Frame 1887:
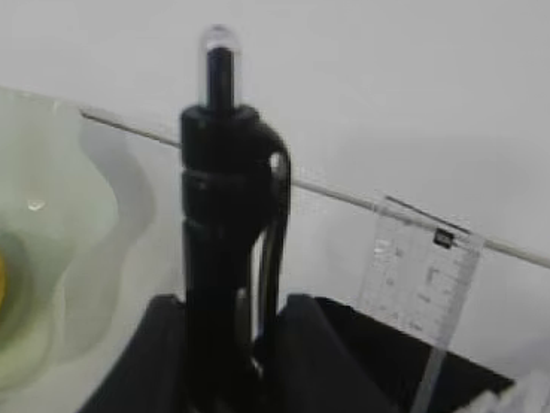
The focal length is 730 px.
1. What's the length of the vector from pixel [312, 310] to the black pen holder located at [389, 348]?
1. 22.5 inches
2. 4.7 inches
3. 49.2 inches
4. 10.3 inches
2
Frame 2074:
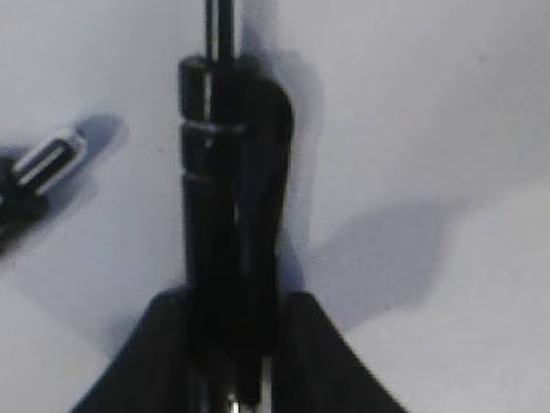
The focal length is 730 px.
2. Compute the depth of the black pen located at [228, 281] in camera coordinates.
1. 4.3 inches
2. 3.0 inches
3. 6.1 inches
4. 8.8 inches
1
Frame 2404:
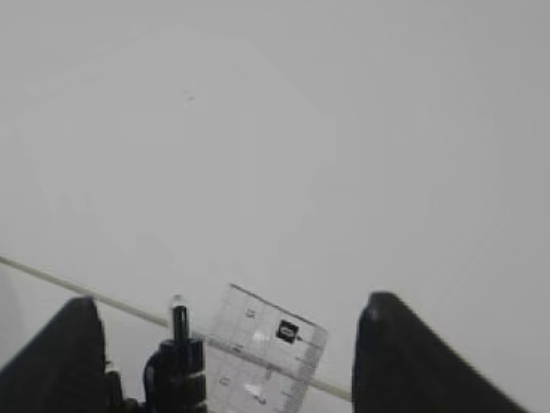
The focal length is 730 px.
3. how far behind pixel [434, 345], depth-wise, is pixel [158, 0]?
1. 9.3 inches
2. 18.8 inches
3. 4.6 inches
2
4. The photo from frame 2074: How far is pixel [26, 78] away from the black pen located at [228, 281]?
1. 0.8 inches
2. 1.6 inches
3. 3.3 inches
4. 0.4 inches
2
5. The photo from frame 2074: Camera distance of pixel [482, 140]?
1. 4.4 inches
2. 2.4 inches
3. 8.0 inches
1
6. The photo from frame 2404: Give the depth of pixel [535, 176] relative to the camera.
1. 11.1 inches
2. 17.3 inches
2
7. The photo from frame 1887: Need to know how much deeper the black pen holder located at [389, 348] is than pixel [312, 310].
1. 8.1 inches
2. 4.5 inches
2
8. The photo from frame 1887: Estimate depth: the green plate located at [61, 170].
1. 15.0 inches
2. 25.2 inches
1
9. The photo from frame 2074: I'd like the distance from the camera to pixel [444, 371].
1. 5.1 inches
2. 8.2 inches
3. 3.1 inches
1
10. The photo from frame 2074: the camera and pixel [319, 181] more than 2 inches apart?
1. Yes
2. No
1
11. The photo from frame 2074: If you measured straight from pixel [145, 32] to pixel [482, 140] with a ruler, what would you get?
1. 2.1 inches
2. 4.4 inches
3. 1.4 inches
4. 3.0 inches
1
